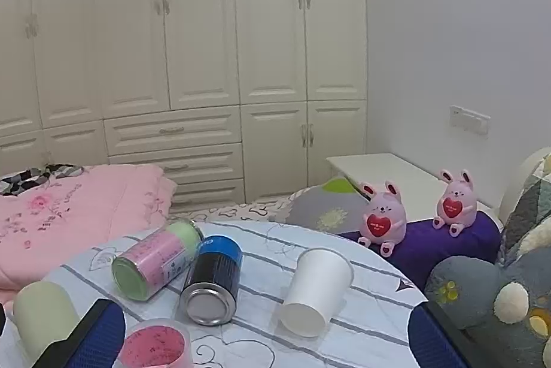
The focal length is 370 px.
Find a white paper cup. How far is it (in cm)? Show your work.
Position in the image: (322, 280)
Edge pixels: (295, 332), (334, 251)
Size in pixels = √((334 - 295)² + (332 - 251)²) = 90 px
Real size ≈ 10.3 cm
Distance from the camera = focal length × real size / size in pixels = 370 × 10.3 / 90 = 42.3 cm
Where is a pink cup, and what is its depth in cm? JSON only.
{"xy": [155, 353], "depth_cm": 32.8}
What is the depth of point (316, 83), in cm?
210.6
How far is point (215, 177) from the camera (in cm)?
218.3
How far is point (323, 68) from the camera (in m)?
2.08
